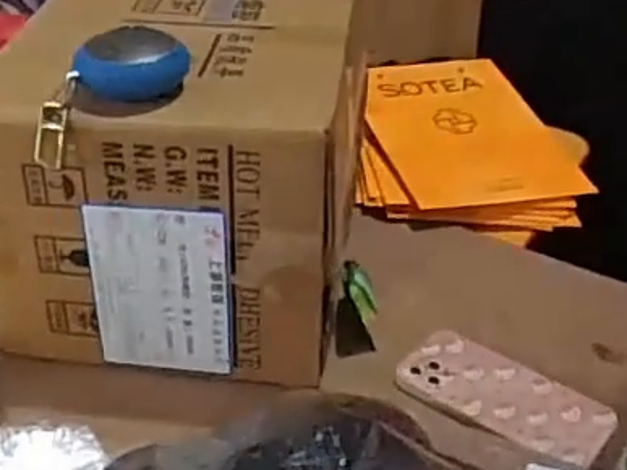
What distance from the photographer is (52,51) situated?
0.695 meters

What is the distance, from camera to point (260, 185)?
63.4 centimetres

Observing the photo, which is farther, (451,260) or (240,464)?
(451,260)

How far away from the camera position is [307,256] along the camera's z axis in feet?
2.186

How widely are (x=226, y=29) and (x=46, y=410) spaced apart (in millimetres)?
339

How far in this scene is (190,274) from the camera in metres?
0.685

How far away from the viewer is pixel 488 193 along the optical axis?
36.29 inches

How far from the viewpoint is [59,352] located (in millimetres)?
755

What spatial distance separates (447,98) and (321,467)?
0.612 m

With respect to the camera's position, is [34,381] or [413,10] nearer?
[34,381]

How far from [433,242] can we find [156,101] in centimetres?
38.2

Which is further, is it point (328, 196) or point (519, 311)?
point (519, 311)

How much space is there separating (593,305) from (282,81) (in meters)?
0.369

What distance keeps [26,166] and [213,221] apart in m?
0.139

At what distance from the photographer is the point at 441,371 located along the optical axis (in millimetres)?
744

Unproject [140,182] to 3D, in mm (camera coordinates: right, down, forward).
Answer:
(-123, -37, 639)

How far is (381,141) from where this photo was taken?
38.46 inches

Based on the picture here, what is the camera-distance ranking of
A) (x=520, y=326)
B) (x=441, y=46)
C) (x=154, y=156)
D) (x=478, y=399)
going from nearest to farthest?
(x=154, y=156), (x=478, y=399), (x=520, y=326), (x=441, y=46)

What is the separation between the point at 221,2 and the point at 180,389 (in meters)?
0.334

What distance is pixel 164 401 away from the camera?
728mm

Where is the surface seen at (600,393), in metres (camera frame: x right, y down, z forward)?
(0.229, 0.126, 0.759)

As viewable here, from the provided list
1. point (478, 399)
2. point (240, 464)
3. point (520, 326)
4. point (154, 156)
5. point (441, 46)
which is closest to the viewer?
point (240, 464)

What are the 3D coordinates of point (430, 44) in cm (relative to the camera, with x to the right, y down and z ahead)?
(24.5, -40.0, 191.7)
